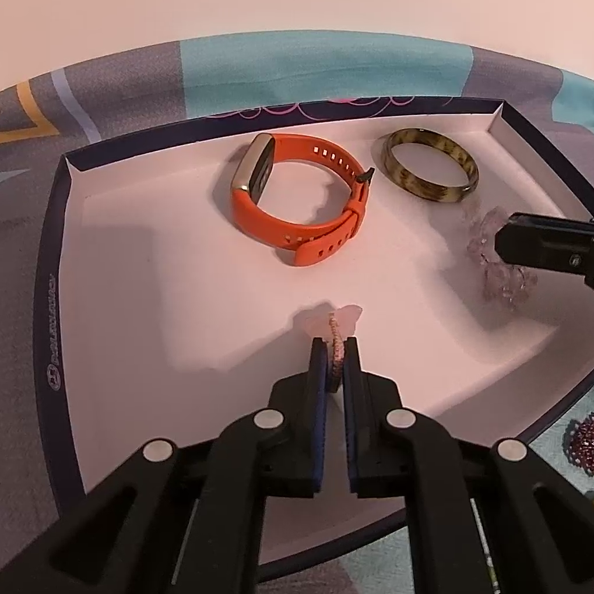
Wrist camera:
Q: How far should the jaws open to grab the orange smartwatch?
A: 6.1 cm.
